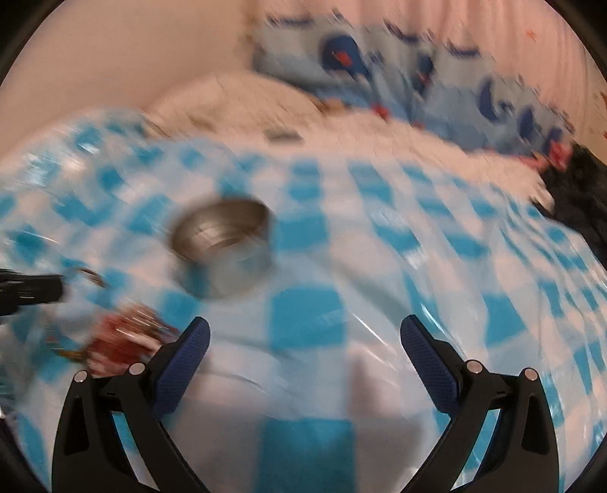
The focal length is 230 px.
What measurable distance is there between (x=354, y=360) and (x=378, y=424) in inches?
1.92

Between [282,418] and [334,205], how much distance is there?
23.8 centimetres

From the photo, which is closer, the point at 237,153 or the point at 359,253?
the point at 359,253

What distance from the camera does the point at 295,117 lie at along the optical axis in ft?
2.491

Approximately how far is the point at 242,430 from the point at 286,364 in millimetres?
56

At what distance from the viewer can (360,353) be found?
5.79 inches

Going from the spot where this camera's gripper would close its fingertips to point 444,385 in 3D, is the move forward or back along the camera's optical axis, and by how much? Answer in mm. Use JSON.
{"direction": "back", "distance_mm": 66}

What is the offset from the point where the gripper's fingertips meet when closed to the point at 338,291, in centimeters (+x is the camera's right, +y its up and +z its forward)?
(2.5, 0.7, 5.1)

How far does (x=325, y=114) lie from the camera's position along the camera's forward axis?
80.2 cm

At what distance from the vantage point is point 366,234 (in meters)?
0.223

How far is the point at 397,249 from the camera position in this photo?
0.226 meters

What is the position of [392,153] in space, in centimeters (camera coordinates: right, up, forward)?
(24.4, 28.2, 57.8)

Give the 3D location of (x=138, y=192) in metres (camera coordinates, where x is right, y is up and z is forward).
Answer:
(-0.233, 0.086, 0.258)

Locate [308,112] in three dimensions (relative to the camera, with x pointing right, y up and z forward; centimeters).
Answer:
(1.4, 55.7, 80.1)

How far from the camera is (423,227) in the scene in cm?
27.3

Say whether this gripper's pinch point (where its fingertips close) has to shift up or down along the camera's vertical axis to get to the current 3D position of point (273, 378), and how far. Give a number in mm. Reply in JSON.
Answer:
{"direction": "down", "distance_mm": 46}

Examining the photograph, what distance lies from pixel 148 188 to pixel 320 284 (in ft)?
0.898

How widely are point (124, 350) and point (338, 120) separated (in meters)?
0.879

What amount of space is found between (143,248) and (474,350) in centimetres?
34.1

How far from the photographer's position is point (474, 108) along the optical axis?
1.966 feet

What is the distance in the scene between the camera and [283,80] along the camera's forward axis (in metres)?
0.836

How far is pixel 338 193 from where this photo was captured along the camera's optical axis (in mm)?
323

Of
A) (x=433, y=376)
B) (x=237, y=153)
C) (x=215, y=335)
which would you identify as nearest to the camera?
(x=433, y=376)

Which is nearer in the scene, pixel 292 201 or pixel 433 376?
pixel 433 376

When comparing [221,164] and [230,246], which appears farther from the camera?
[221,164]

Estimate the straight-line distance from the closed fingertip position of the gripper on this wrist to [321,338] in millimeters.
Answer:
36

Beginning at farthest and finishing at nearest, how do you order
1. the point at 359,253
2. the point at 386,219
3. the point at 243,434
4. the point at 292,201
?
the point at 292,201, the point at 386,219, the point at 359,253, the point at 243,434
